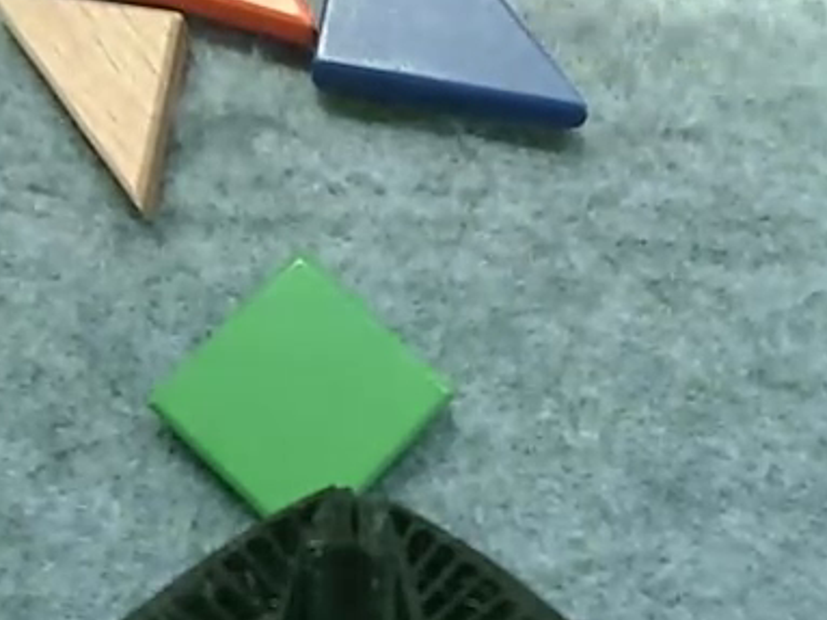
Splitting the picture with one vertical line so the wooden triangle at <111, 57> and the green square at <303, 398> land on different sides, which side gets the green square at <303, 398>: right or left?
1. right
2. left
Answer: 1.
Measuring each object's horizontal distance from the right edge of the image, which is farther, the dark blue triangle at <419, 29> or the wooden triangle at <111, 57>?
1. the dark blue triangle
2. the wooden triangle
Answer: 2.
